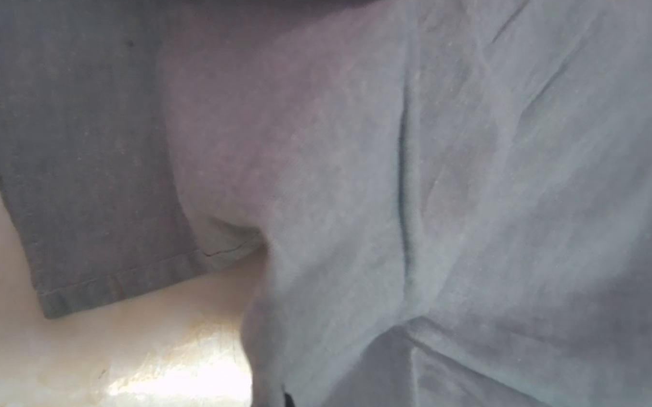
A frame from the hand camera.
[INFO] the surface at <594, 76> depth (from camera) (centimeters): 18.2
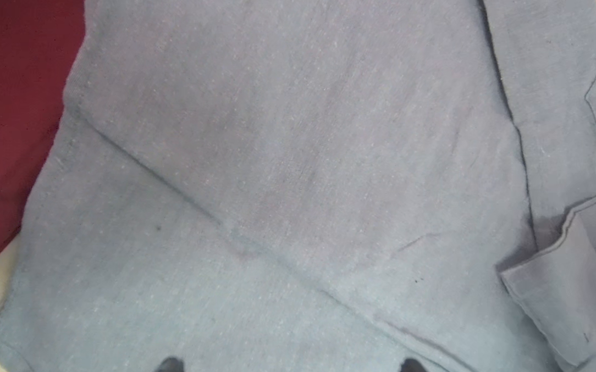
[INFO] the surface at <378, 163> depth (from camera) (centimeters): 21.8
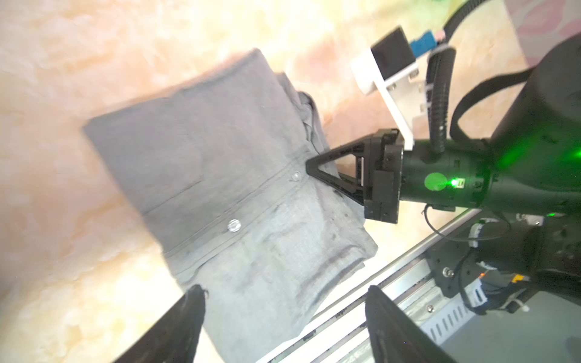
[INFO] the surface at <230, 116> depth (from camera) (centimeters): 23.5
